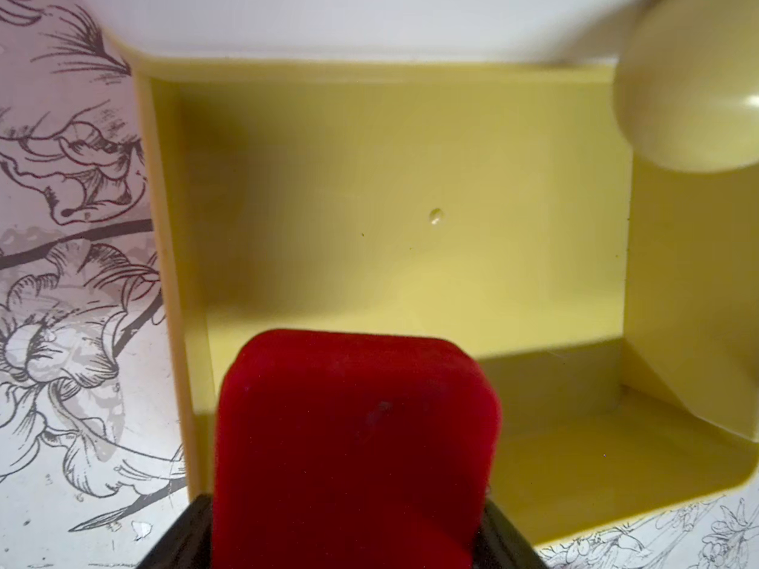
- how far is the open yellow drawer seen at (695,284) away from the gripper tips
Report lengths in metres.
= 0.158
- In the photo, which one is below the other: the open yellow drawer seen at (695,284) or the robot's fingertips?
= the robot's fingertips
